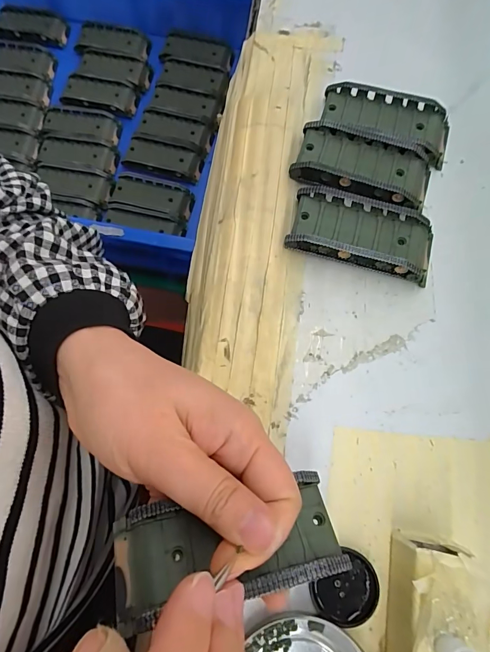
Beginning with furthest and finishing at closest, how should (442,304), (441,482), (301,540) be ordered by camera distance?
(442,304) → (441,482) → (301,540)

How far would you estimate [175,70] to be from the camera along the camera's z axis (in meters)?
0.514

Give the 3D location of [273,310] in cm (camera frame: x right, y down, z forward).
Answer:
(1.8, -1.0, 24.7)

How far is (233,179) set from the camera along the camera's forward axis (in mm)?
275

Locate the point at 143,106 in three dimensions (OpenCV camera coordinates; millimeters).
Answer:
(-137, -296, 510)

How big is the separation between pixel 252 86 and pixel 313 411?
0.844ft

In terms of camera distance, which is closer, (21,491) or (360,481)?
(21,491)

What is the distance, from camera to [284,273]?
0.254 metres

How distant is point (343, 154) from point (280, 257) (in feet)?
0.299

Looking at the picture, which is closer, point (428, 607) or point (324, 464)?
point (428, 607)

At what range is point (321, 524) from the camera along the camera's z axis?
0.176 meters

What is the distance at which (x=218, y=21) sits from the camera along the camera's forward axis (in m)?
0.504

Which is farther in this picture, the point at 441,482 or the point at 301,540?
the point at 441,482

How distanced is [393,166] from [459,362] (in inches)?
5.60

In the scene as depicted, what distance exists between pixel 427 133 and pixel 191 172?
292 millimetres

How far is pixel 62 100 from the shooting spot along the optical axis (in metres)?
0.496

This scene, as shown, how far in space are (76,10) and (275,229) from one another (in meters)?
0.514

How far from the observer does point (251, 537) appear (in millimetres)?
143

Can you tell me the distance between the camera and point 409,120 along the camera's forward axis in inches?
11.14

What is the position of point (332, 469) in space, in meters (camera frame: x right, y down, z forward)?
(0.051, 0.085, 0.224)

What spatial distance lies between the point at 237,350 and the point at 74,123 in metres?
0.426

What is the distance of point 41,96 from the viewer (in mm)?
504

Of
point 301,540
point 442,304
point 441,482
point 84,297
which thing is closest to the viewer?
point 301,540
